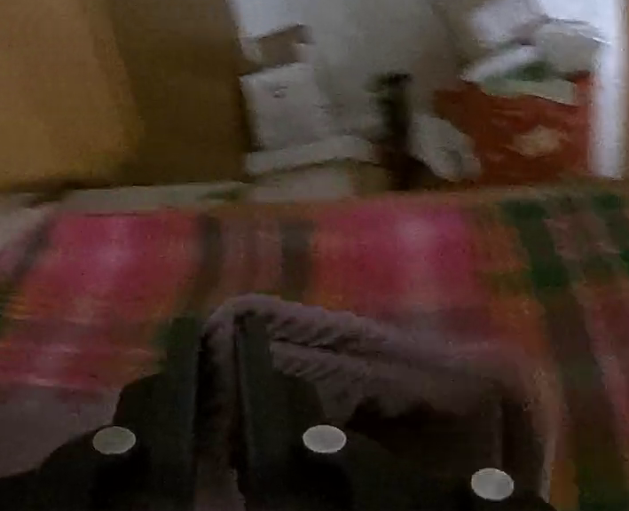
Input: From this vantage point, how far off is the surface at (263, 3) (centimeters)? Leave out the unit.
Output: 124.2
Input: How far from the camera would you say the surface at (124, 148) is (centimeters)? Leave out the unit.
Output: 90.1
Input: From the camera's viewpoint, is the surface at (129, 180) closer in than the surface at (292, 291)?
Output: no
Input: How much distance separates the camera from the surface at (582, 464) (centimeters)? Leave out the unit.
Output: 25.3
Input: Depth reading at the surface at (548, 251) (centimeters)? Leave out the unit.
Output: 38.9
